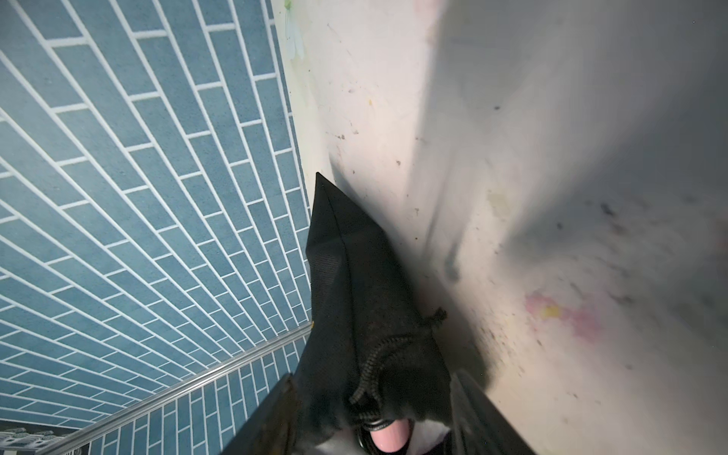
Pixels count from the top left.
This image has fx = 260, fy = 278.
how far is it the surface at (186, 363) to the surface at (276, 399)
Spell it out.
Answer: Thirty-eight inches.
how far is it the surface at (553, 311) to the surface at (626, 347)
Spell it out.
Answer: One inch.
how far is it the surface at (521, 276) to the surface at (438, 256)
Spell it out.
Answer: Two inches.
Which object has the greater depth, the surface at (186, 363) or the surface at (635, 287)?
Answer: The surface at (186, 363).
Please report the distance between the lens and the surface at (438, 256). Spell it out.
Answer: Six inches.
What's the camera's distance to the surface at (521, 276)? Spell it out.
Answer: Four inches.
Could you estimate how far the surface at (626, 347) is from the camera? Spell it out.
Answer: Three inches.
